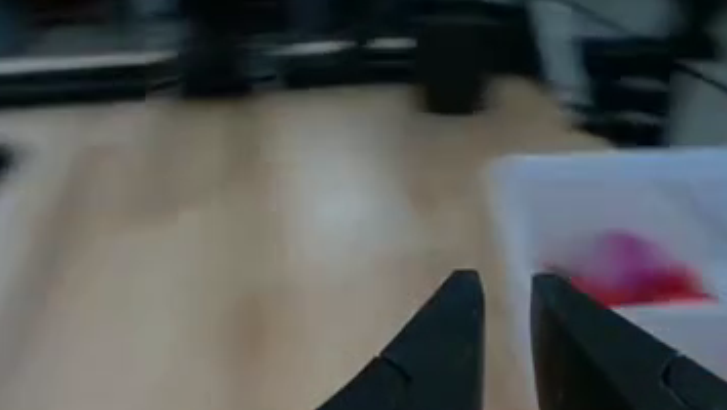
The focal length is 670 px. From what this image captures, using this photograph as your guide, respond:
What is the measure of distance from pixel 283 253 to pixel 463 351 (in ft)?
1.31

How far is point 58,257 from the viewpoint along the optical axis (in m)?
0.48

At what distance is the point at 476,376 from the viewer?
7.6 centimetres

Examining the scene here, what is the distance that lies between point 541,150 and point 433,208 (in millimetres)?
148

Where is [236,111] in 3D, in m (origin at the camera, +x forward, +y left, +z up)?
(0.716, 0.130, 0.098)

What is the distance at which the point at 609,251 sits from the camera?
37.9cm

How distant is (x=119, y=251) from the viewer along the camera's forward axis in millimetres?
484

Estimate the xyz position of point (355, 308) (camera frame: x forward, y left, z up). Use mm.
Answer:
(411, 4, -63)

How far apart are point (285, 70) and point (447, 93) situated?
0.649 ft

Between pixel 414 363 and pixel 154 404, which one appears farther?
pixel 154 404

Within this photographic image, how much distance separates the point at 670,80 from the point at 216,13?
22.17 inches

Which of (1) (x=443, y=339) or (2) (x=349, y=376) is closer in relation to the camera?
(1) (x=443, y=339)

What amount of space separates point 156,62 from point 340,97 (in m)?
0.23

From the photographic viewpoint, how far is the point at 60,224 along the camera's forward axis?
52.0cm

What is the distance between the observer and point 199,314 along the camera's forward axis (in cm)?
41.5

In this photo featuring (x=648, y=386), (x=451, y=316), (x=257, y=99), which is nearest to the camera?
(x=648, y=386)

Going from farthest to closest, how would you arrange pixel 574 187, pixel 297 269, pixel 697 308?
pixel 297 269
pixel 574 187
pixel 697 308

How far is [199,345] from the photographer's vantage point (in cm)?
39.2

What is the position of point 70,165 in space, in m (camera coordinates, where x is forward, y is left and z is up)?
(0.616, 0.255, 0.035)

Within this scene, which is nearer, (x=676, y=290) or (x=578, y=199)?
(x=676, y=290)

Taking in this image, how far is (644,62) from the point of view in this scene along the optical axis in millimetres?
811

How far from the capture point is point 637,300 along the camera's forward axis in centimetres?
34.8

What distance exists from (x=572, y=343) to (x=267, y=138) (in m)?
0.59
